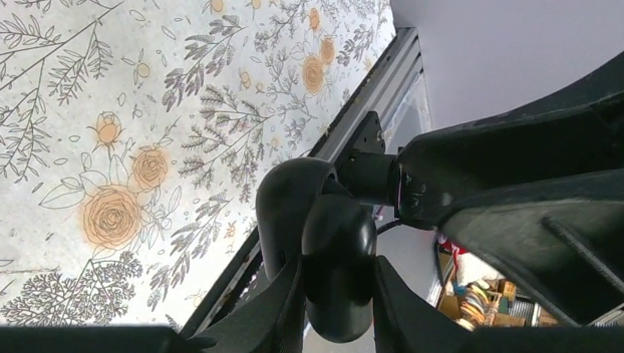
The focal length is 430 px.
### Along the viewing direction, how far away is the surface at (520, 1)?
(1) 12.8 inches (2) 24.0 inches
2

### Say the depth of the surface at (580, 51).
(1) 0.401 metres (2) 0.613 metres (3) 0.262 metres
2

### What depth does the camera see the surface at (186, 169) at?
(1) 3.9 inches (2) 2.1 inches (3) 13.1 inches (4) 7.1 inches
3

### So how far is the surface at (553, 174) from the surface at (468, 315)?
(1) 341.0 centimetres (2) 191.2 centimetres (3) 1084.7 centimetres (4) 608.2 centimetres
1

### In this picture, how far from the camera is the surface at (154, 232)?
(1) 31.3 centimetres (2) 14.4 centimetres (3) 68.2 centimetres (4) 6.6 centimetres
1

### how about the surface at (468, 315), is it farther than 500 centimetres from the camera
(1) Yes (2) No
2

